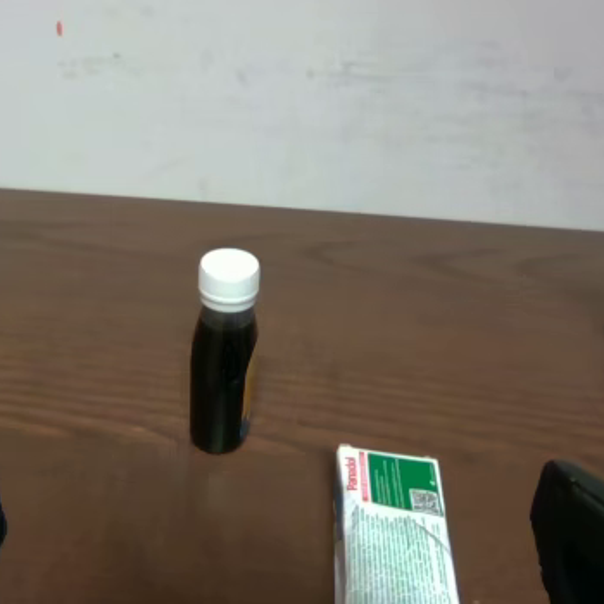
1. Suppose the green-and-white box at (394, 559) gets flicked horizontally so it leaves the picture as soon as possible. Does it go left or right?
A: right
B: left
A
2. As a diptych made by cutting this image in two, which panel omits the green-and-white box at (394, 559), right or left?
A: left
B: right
A
